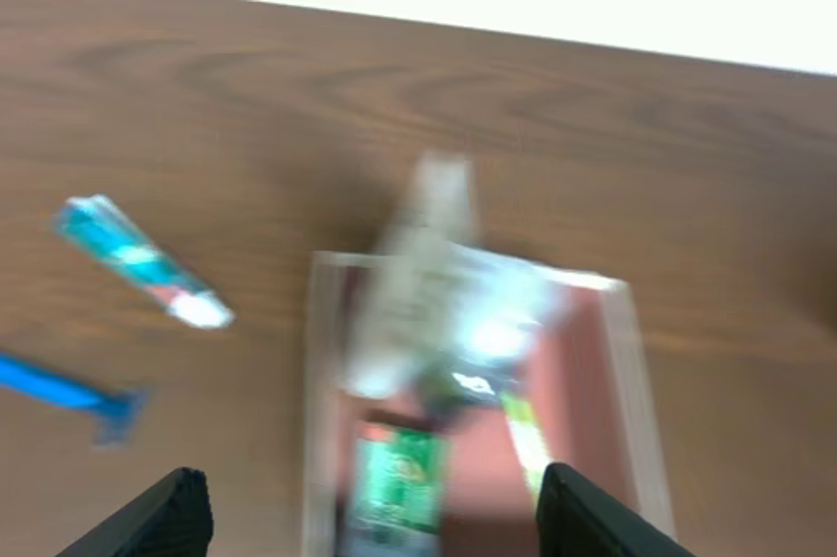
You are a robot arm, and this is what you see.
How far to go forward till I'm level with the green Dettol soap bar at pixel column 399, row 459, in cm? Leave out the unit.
19.7
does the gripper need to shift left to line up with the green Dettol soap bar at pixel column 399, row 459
no
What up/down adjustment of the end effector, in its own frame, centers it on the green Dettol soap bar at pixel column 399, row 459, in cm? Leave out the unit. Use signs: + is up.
-17.1
